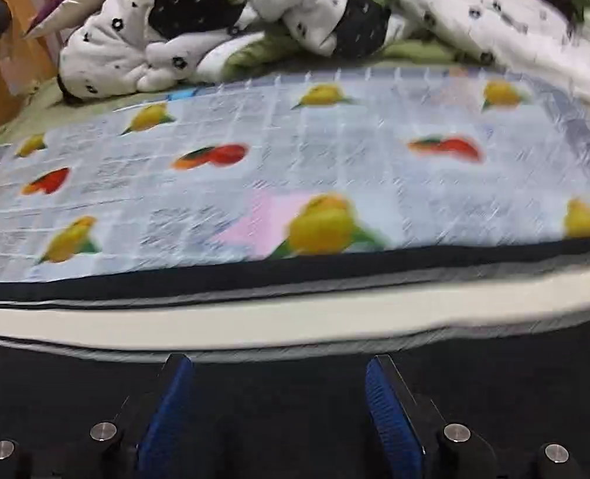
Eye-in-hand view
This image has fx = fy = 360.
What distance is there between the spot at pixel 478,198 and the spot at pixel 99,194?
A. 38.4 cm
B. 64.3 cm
A
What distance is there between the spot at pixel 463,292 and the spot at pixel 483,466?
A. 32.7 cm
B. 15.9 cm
B
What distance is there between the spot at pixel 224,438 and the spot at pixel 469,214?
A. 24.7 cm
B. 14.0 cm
A
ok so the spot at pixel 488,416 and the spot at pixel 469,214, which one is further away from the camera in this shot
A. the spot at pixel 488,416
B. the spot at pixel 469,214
B
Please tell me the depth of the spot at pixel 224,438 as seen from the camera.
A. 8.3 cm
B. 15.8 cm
B
